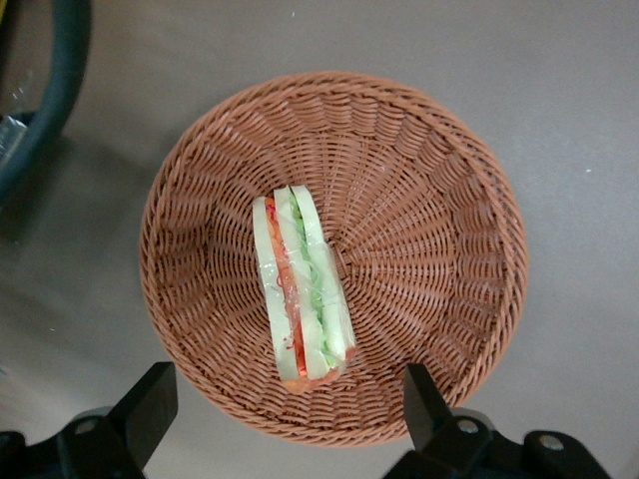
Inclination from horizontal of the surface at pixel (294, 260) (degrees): 46
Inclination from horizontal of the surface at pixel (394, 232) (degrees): 2
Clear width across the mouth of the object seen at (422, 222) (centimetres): 27.3
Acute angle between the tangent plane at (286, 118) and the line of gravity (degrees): 30
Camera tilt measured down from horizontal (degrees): 77
